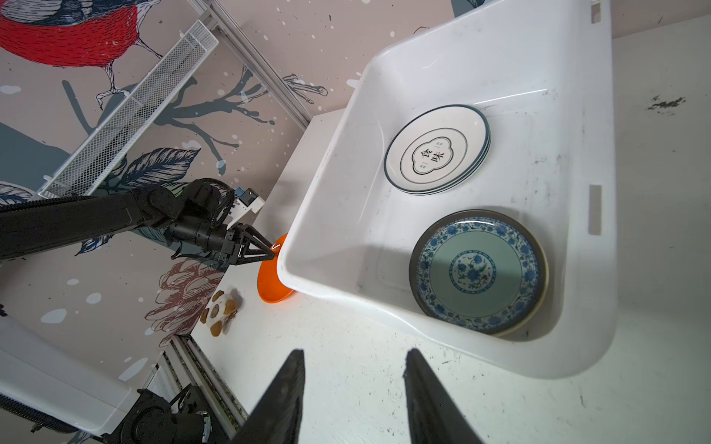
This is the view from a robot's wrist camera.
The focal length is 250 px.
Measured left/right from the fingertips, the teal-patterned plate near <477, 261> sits 16.0 cm to the right.
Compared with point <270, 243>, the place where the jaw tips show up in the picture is lower.
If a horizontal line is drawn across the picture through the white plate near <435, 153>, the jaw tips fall below it.
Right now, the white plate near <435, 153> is 40.6 cm from the gripper tips.
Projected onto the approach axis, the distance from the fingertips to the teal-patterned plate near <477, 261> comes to 19.8 cm.
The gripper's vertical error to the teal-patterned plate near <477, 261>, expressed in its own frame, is 10.1 cm down.
